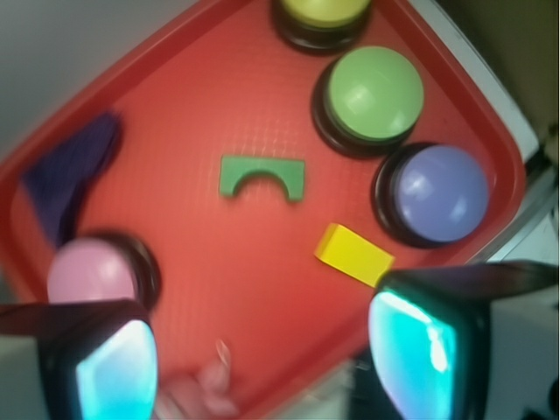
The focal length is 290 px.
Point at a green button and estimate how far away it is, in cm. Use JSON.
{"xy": [376, 89], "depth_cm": 20.5}
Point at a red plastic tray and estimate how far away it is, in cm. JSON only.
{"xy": [214, 87], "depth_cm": 24.3}
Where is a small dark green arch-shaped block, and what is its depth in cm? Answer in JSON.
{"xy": [238, 168], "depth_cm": 20.9}
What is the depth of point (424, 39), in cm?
23.2
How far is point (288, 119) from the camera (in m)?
0.241
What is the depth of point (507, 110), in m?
0.243
